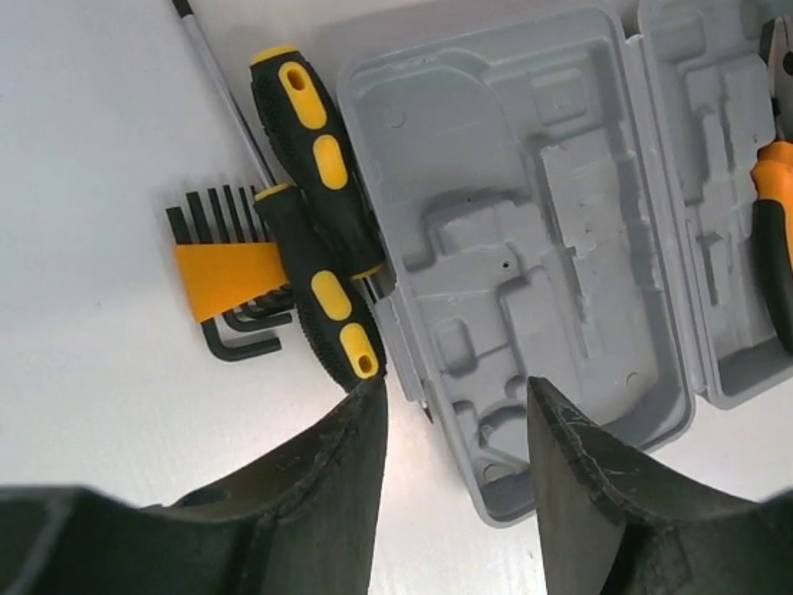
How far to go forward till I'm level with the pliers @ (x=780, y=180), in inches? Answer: 5.6 in
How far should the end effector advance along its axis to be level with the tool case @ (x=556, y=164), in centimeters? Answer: 12.6 cm
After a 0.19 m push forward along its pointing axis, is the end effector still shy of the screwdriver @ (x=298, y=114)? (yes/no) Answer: No
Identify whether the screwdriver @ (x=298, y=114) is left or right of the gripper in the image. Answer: Left
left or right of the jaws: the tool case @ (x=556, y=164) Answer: Right
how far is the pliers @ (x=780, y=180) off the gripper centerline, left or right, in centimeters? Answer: 15.6 cm to the right
